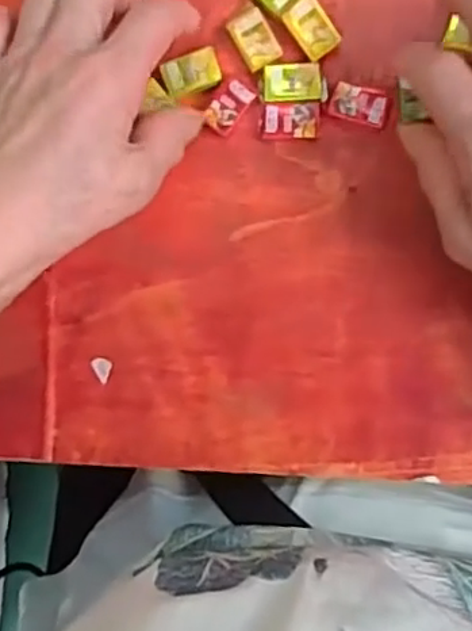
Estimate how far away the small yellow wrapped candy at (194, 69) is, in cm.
35.3
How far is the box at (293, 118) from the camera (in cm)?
35.0
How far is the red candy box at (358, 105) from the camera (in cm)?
34.7
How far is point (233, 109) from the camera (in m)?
0.35
